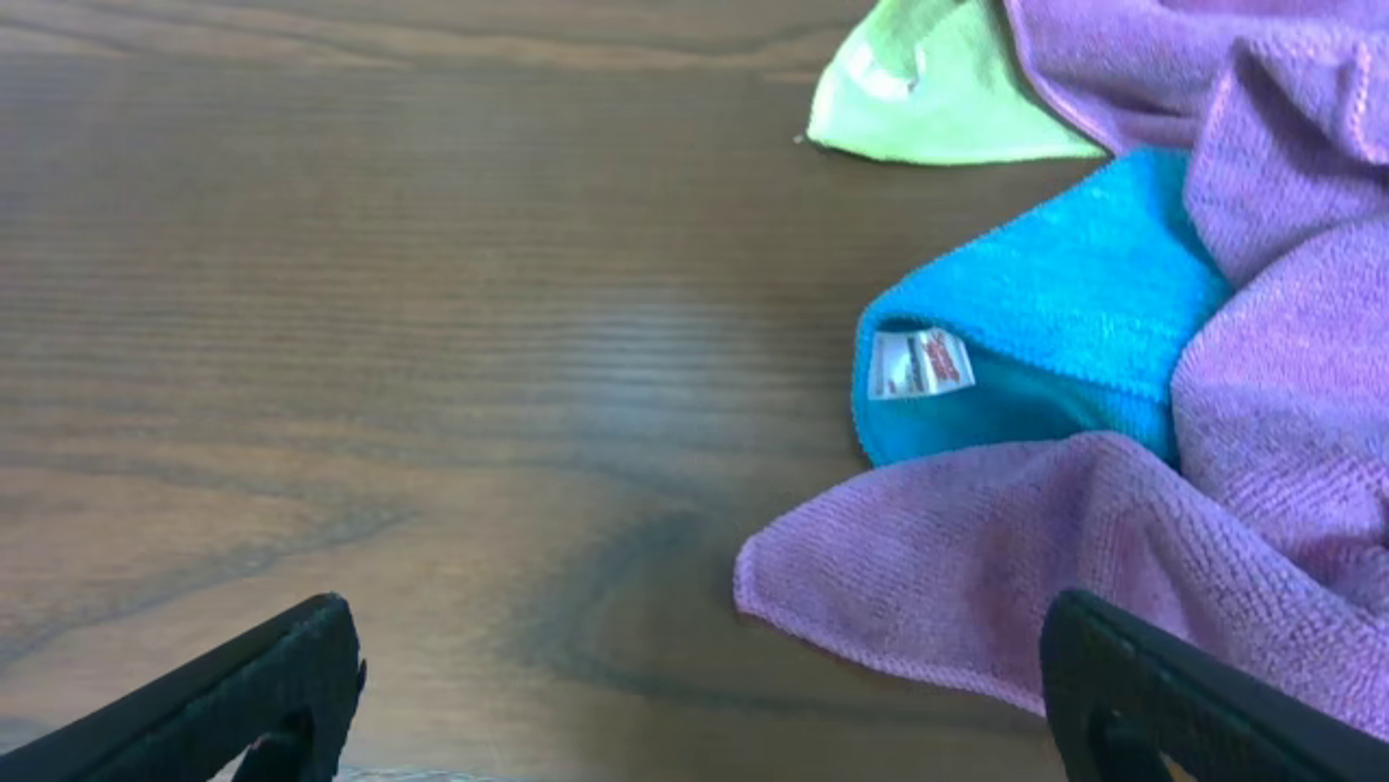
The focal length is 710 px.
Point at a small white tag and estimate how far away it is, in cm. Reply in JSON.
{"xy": [919, 368], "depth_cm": 21.2}
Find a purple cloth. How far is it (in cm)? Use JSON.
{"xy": [914, 572], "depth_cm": 16.8}
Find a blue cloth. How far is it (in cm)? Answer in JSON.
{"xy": [1077, 296], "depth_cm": 20.3}
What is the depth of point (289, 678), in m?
0.080
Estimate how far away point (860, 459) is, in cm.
20.6
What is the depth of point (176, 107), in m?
0.254
